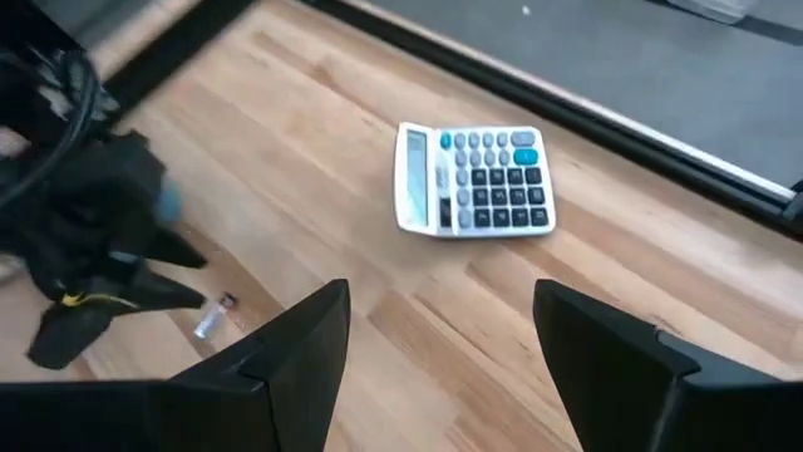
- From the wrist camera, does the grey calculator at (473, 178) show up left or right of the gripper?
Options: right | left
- right
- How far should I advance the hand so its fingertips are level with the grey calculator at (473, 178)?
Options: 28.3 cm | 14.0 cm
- 28.3 cm
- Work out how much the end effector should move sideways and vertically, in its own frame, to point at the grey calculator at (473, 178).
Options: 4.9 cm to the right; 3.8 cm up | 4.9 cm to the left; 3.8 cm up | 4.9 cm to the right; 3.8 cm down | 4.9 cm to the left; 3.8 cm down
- 4.9 cm to the right; 3.8 cm down
